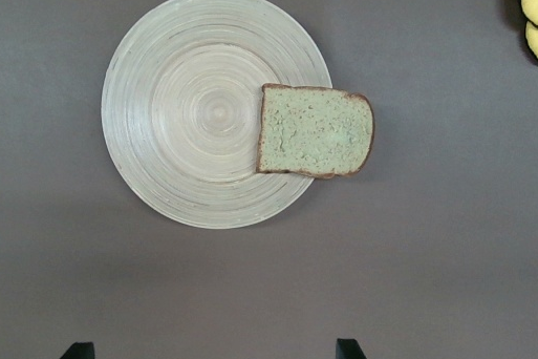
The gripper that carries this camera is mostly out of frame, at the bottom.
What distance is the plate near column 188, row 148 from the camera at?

roughly 55.4cm

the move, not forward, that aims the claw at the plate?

left: 6.5cm; up: 9.0cm

